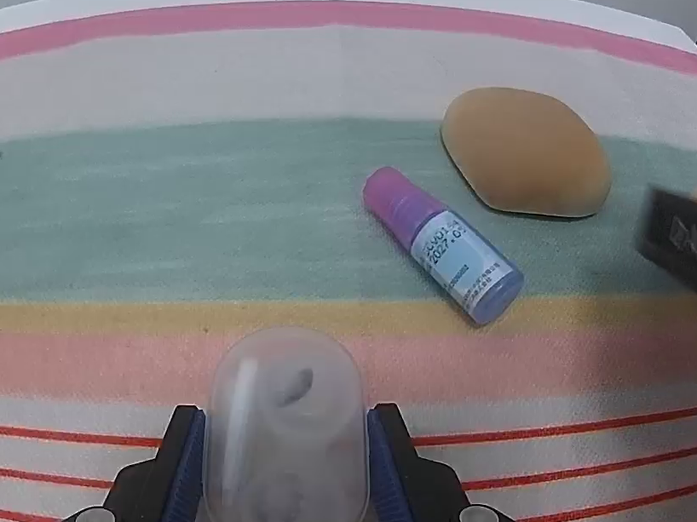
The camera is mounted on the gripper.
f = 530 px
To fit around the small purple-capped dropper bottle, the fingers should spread 1.9 centimeters.
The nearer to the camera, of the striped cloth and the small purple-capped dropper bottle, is the small purple-capped dropper bottle.
